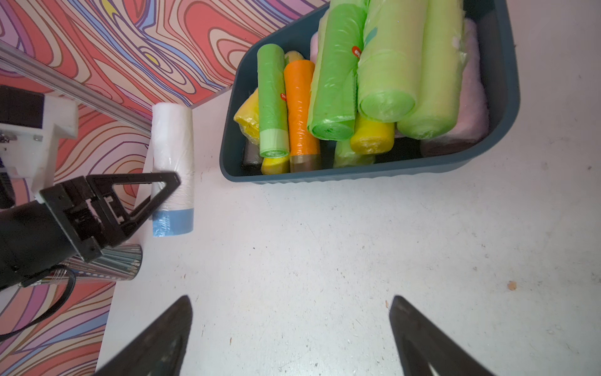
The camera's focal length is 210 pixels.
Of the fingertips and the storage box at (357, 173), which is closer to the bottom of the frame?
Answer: The fingertips are nearer the bottom of the frame than the storage box at (357, 173).
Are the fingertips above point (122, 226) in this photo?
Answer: No.
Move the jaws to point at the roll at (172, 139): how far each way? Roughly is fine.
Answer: 14 cm left and 2 cm up in the gripper's own frame.
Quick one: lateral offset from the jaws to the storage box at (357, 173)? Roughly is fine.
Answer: Close to 7 cm right.
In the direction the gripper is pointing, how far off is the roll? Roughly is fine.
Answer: Looks like 19 cm.
